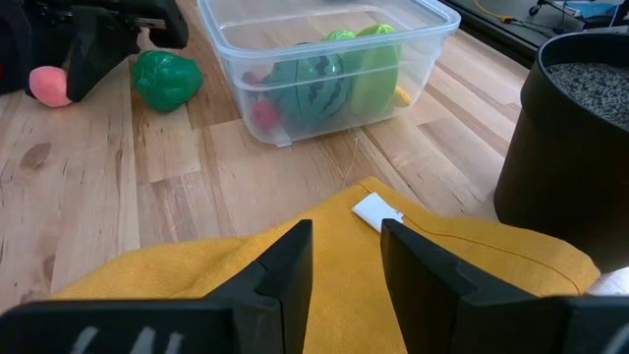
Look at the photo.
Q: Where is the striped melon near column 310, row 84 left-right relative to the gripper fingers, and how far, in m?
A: left: 0.017
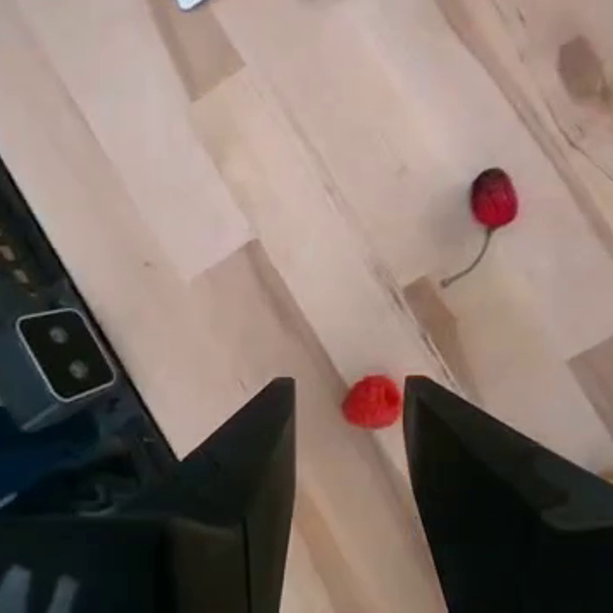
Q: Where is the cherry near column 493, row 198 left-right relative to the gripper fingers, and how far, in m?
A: right: 0.067
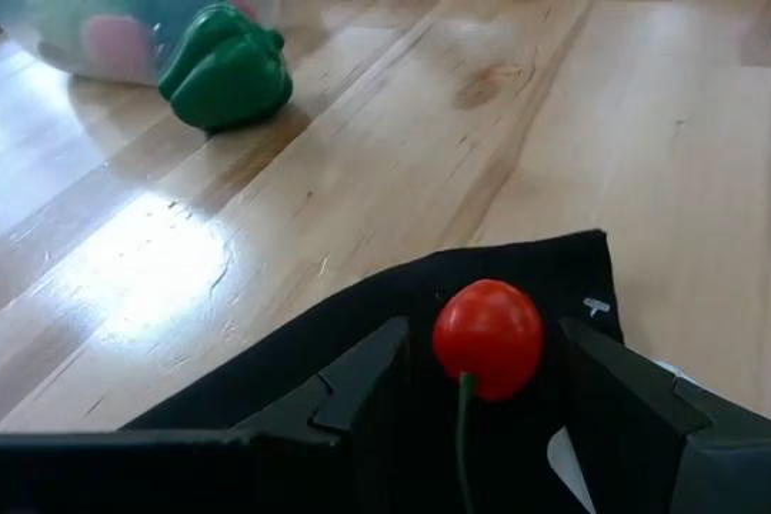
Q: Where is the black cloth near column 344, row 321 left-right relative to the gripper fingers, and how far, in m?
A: left: 0.036
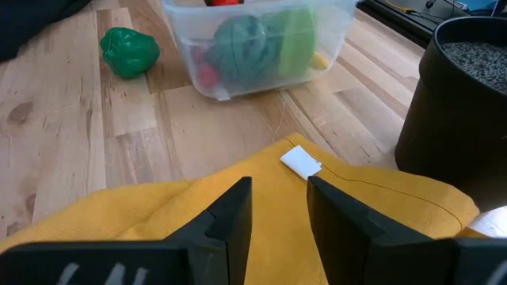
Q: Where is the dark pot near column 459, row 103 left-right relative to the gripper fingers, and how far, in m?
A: right: 0.098
